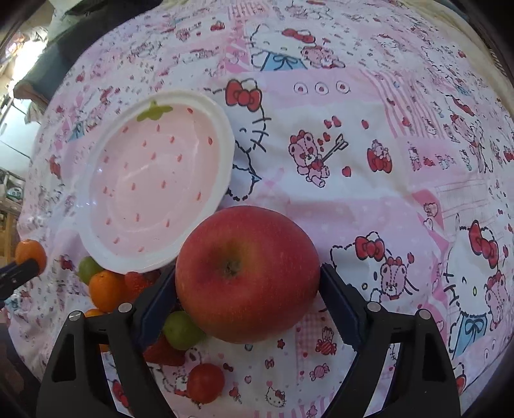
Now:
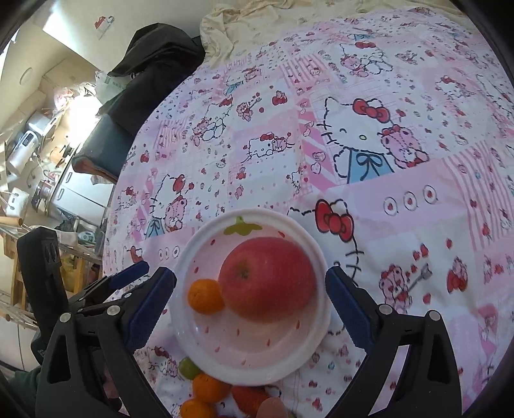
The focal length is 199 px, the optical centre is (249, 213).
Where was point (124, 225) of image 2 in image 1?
[49, 140]
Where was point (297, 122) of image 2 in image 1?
[227, 38]
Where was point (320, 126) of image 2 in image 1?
[246, 38]
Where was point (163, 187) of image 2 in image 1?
[91, 100]
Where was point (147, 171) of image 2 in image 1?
[79, 88]
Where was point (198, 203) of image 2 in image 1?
[119, 101]
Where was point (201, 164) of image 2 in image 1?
[131, 73]
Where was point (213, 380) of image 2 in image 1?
[109, 276]
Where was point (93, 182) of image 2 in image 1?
[27, 121]
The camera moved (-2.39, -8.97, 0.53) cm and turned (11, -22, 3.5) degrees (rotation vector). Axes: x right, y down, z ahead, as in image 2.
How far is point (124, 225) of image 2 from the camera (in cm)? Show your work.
Same point in image 1: (49, 140)
Lens distortion: too large to triangulate
Depth by eye ~ 35.4 cm
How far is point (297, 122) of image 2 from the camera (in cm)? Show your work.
Same point in image 1: (227, 38)
Lens distortion: too large to triangulate
Depth by eye ~ 24.8 cm
